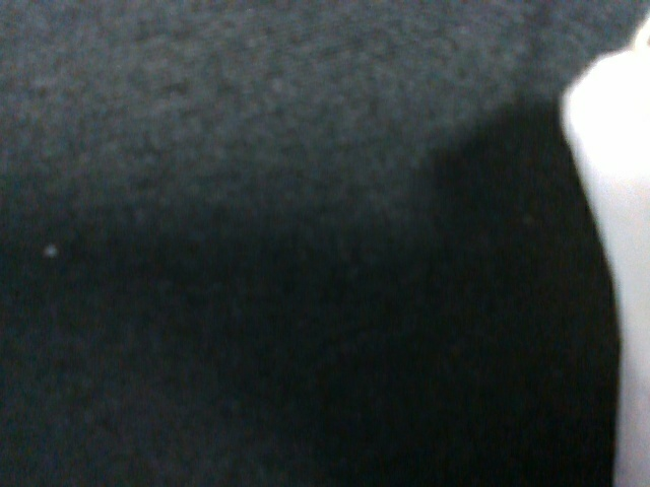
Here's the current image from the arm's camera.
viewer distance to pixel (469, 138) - 5 centimetres
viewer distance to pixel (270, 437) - 5 centimetres
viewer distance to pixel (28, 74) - 5 centimetres
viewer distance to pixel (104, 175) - 5 centimetres
